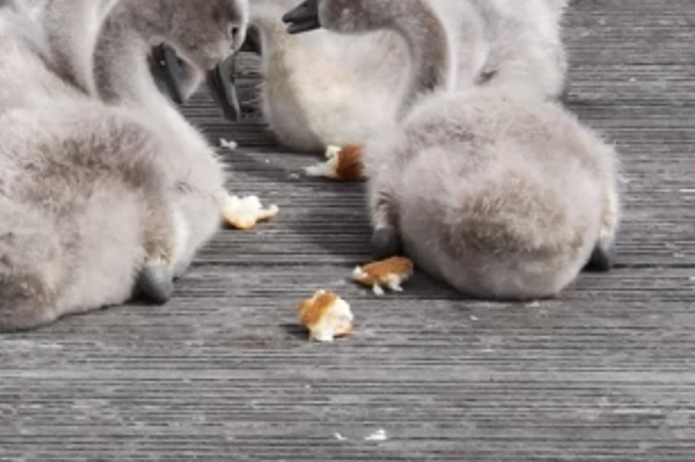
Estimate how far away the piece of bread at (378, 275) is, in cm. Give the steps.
Opposite edges: (351, 279), (413, 265)
True size ≈ 10.6 cm
Size in pixels = sqrt((413 - 351)^2 + (279 - 265)^2) = 64 px
Focal length ≈ 4780 px
Depth = focal length * true size / size in pixels = 4780 * 10.6 / 64 = 791.7 cm
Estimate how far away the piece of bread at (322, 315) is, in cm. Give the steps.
Opposite edges: (298, 315), (354, 315)
True size ≈ 8.9 cm
Size in pixels = 354 - 298 = 56 px
Depth = focal length * true size / size in pixels = 4780 * 8.9 / 56 = 759.7 cm
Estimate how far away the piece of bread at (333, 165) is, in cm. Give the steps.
Opposite edges: (304, 168), (363, 168)
True size ≈ 10.8 cm
Size in pixels = 363 - 304 = 59 px
Depth = focal length * true size / size in pixels = 4780 * 10.8 / 59 = 875.0 cm
